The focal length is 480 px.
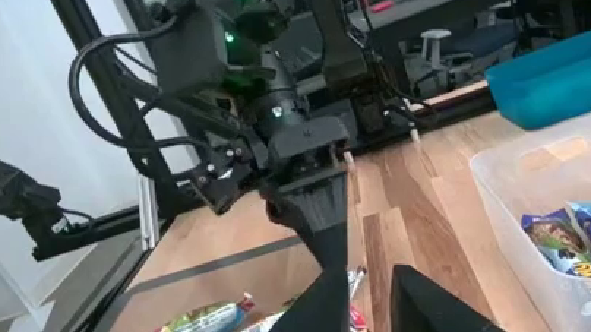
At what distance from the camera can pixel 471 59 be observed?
3.25 m

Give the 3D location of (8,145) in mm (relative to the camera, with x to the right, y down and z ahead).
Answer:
(-1827, -125, 3140)

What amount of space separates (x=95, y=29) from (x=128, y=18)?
10.609 ft

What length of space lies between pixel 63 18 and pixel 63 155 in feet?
10.07

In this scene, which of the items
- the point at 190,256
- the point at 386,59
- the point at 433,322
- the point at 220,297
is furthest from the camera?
the point at 386,59

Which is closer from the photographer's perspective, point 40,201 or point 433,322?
point 433,322

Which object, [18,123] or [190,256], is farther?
[18,123]

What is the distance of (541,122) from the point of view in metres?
0.60

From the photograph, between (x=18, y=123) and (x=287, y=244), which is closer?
(x=287, y=244)

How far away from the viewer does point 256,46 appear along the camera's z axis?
0.40 m

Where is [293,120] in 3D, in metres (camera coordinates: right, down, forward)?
(-0.001, -0.037, 0.401)

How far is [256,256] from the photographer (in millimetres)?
562

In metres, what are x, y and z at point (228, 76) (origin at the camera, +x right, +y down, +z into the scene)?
(-0.050, -0.067, 0.370)

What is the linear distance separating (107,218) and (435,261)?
26.27 inches

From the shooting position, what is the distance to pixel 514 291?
339mm

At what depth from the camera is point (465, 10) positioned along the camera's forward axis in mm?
1094

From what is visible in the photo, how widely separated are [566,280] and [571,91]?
431mm

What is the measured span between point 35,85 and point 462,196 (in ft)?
11.80

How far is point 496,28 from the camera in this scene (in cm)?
342.3

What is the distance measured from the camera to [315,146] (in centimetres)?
33.0

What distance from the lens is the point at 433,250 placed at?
0.43m

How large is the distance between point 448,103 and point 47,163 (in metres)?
3.24

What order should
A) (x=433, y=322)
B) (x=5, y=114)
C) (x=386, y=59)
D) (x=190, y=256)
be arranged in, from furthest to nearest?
(x=5, y=114) → (x=386, y=59) → (x=190, y=256) → (x=433, y=322)
